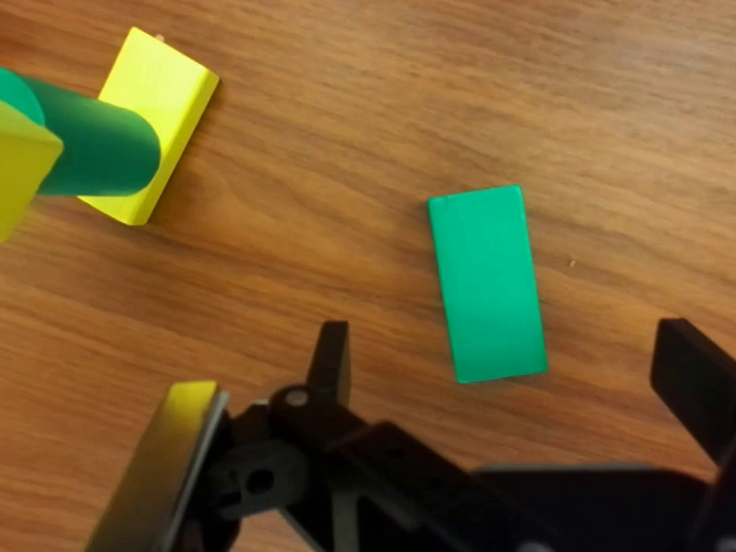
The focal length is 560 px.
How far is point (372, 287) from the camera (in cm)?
20.3
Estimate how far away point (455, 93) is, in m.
0.196
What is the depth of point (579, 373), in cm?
20.4
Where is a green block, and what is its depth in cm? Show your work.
Position in the image: (486, 269)
Opposite edges: (474, 192), (503, 377)
Span in pixels = √((503 − 474)² + (377 − 192)²) = 187 px
Actual span ≈ 5.7 cm
Distance = focal length × actual span ÷ span in pixels = 560 × 5.7 ÷ 187 = 17.1 cm
